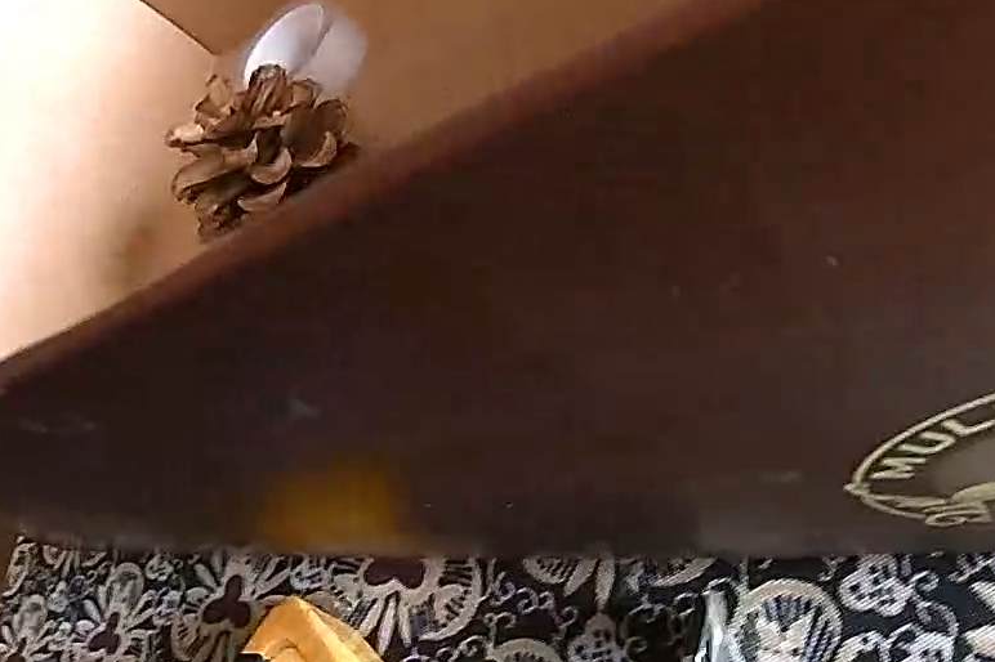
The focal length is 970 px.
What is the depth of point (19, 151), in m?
0.30
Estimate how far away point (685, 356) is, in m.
0.08
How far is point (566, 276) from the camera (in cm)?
7.3
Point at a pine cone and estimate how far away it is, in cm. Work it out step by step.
Position in the image: (264, 138)
Edge pixels: (173, 189), (319, 92)
Span in the image = √((319 - 173)² + (189 - 92)²) = 175 px
Physical span ≈ 4.9 cm
Distance from the camera = focal length × physical span / span in the image = 970 × 4.9 / 175 = 27.2 cm
